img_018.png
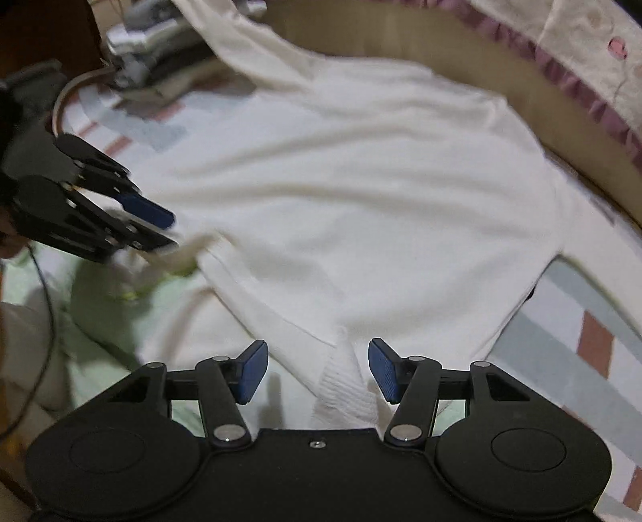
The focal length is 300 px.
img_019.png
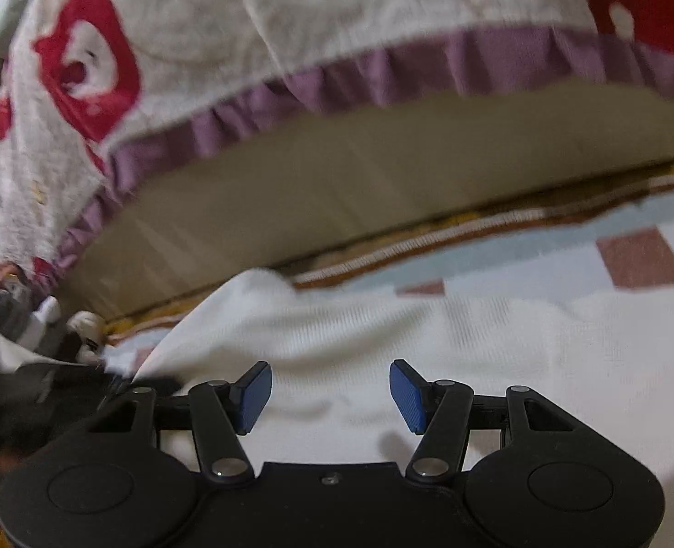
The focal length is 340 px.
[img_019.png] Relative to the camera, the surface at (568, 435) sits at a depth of 5.6cm.
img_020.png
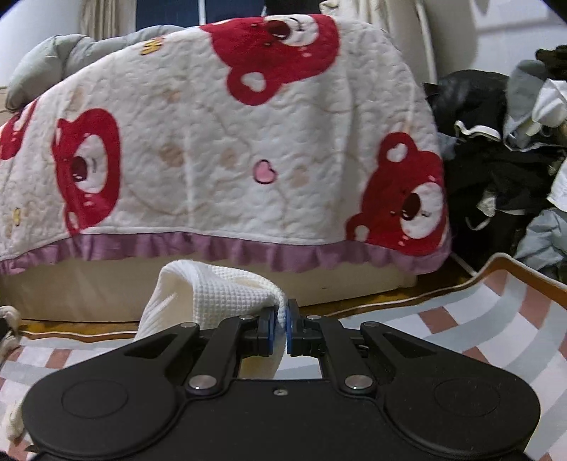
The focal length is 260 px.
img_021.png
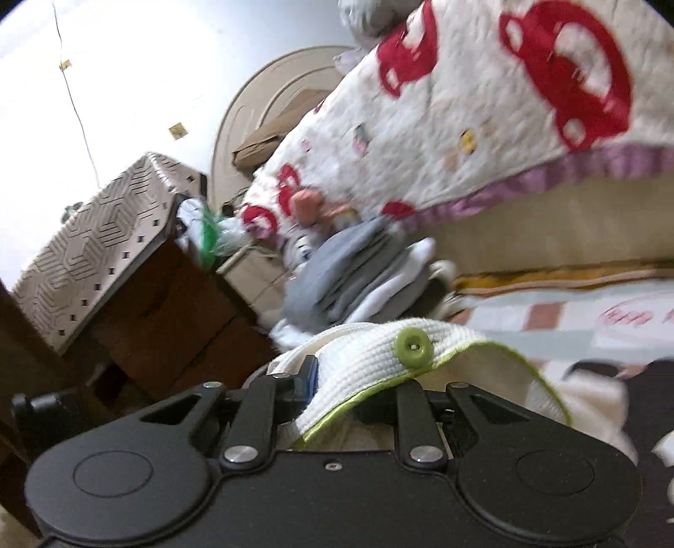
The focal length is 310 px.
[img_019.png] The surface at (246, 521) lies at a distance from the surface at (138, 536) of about 1.7cm.
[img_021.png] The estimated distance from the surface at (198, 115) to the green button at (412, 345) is 163.8cm.
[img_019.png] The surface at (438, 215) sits 37.4cm from the camera.
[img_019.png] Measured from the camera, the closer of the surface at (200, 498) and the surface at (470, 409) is the surface at (200, 498).
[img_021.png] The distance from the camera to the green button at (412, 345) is 9.6cm.
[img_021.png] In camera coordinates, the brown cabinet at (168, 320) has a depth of 71.4cm.
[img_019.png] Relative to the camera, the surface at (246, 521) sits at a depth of 4.0cm.
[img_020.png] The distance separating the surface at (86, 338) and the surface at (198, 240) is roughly 35.7cm.
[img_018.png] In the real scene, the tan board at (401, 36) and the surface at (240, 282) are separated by 52.2cm, point to point.
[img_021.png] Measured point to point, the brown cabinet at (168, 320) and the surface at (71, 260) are 29.6cm apart.
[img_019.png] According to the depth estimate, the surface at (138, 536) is 3.2cm from the camera.
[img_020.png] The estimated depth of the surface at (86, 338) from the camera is 43.9cm.
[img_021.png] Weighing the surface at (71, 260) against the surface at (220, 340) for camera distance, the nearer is the surface at (71, 260).
